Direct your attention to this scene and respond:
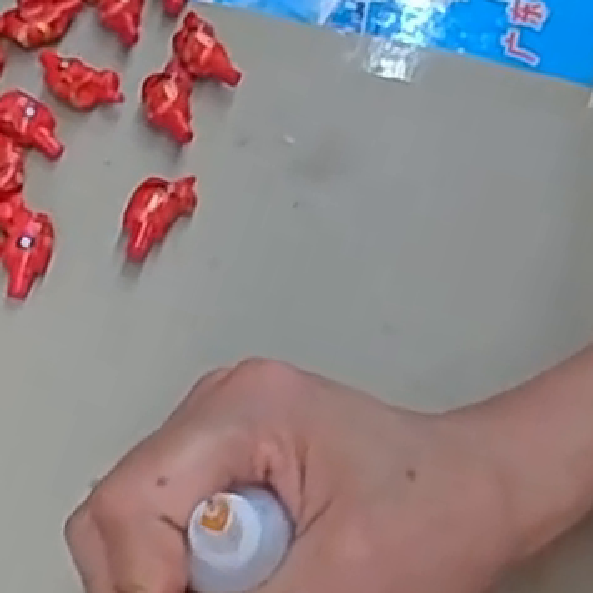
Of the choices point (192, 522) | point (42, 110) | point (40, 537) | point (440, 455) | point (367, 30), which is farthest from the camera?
point (367, 30)

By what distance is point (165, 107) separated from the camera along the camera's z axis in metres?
0.407

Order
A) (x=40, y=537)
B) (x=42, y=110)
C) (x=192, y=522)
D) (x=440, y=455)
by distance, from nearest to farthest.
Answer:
(x=192, y=522), (x=440, y=455), (x=40, y=537), (x=42, y=110)

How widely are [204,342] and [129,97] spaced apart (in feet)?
0.335

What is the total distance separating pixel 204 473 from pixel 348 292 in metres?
0.159

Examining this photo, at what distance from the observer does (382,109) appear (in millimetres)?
435

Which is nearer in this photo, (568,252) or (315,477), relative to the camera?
(315,477)

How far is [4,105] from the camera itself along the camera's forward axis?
40.2cm

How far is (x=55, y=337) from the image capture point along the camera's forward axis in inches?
14.83

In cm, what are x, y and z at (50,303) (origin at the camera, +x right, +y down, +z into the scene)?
(-8.5, 0.3, 38.0)

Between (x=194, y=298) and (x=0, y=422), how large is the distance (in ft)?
0.254

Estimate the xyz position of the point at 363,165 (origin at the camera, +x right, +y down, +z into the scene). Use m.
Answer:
(0.025, -0.050, 0.423)

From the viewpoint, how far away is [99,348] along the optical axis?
0.376m

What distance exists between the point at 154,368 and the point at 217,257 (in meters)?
0.047

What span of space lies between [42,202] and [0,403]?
3.11 inches

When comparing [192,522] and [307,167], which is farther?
[307,167]

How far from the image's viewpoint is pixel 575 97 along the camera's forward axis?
1.490 feet

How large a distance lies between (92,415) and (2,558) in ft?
0.175

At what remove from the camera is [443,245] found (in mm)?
418

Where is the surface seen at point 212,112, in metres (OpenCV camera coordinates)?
(-0.032, -0.069, 0.416)

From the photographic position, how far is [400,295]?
1.333ft

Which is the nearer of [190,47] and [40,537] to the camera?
[40,537]

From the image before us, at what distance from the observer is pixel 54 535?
0.342m
